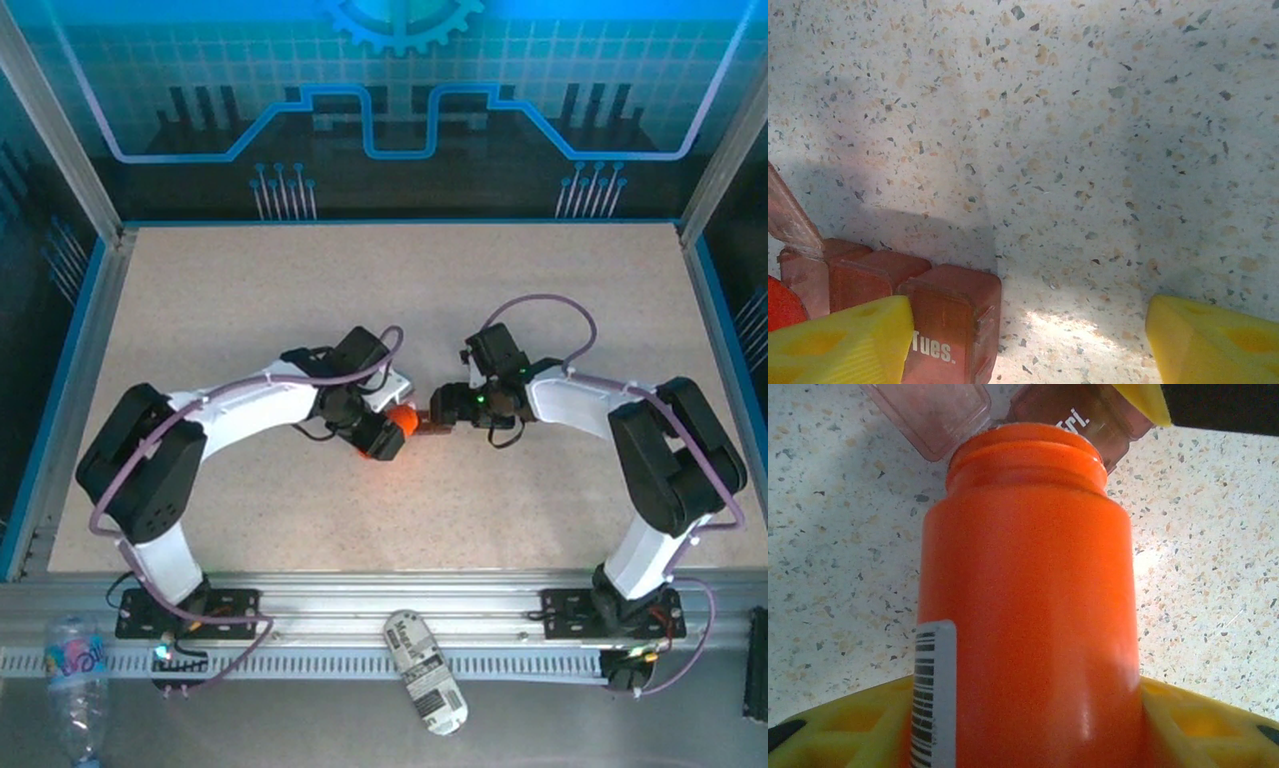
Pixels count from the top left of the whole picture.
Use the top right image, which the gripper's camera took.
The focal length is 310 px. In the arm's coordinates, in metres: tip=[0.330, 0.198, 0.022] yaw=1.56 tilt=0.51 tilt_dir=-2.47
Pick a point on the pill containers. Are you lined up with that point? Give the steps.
Pill containers: pixel (948, 320)
Going straight down, the gripper lands at: (1041, 295)
Error right in the image ~ -0.021 m
Error up in the image ~ -0.001 m
Image right, in the arm's axes = (cos(yaw), sin(yaw)) = (cos(1.56), sin(1.56)) = (0.011, 1.000)
Image up, in the arm's axes = (-sin(yaw), cos(yaw)) = (-1.000, 0.011)
Move = error right * image right + error up * image up = -0.021 * (0.011, 1.000) + (-0.001) * (-1.000, 0.011) = (0.001, -0.021) m
New position = tip + move = (0.330, 0.198) + (0.001, -0.021) = (0.331, 0.177) m
Length of the move = sqrt(0.001**2 + (-0.021)**2) = 0.021 m
Lined up (within 0.02 m)? 0.021 >= 0.02, so no
